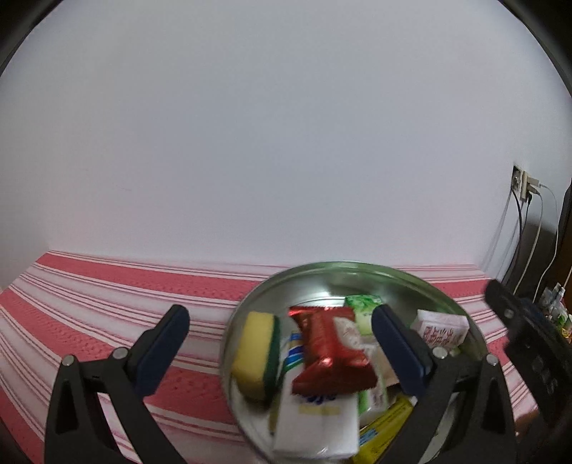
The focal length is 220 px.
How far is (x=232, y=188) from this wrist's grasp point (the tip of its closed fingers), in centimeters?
24.5

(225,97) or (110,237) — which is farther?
(110,237)

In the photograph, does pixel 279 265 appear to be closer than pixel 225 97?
No

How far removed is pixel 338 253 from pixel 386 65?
1.121 feet

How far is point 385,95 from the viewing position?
10.26 inches

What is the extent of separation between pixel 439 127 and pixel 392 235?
22.0 centimetres

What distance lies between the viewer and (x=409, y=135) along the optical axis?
11.26 inches

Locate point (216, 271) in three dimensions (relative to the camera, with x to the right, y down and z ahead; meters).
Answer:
(-0.117, 0.056, 0.373)

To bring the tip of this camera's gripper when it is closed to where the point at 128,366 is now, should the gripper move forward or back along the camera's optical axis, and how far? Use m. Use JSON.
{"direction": "back", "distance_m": 0.069}

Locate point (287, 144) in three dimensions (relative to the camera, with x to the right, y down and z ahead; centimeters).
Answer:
(0.6, -14.0, 30.1)

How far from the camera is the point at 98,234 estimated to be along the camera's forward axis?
1.204 feet

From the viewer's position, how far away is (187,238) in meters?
0.371

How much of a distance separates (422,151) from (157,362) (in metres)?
0.418

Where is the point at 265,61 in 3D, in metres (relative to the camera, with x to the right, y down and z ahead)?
(-0.025, -0.262, 0.243)

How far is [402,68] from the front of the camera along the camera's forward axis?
23.4cm

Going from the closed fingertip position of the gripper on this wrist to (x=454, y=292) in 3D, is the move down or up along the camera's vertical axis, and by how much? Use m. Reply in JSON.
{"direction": "down", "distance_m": 0.063}

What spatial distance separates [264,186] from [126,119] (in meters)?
0.285

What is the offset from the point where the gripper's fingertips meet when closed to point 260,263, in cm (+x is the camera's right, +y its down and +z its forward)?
(-4.0, 0.8, 26.3)

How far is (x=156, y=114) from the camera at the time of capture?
10.68 inches

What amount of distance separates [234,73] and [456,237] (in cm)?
51.8

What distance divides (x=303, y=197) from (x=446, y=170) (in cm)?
27.7

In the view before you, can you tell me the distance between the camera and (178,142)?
29.6 cm

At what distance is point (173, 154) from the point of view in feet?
0.999

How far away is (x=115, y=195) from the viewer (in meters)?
0.331

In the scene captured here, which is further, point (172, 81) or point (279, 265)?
point (279, 265)
